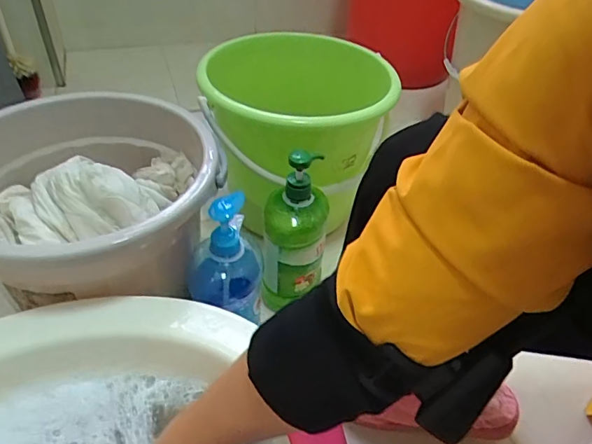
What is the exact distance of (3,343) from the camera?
17.67 inches

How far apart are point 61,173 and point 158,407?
0.30 meters

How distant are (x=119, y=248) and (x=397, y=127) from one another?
2.747 feet

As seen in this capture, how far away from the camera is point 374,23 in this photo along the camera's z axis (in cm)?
112.0

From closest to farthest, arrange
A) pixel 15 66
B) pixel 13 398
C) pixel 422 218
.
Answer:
pixel 422 218, pixel 13 398, pixel 15 66

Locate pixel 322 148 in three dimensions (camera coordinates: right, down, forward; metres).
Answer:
(0.039, -0.106, 0.667)

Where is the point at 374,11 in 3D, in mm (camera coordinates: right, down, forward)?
(187, -504, 1117)

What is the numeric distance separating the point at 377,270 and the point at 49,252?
32.3 centimetres

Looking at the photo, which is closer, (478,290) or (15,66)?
(478,290)

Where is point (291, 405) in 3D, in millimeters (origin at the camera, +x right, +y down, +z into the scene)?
(-3, 126, 320)

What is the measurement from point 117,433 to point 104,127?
0.41 m

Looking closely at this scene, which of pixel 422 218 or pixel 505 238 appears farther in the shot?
pixel 422 218

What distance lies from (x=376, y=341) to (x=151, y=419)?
0.980ft

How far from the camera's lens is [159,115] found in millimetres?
648

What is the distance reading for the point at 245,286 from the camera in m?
0.59

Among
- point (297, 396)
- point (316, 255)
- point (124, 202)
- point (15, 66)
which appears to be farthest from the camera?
point (15, 66)

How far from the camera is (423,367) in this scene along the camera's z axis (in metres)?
0.27

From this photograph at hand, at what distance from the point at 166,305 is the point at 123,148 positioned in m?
0.28

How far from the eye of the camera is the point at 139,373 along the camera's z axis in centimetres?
49.0

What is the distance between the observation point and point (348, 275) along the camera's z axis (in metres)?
0.27

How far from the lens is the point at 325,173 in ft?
2.36

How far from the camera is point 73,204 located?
0.56m

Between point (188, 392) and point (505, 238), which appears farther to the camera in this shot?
point (188, 392)
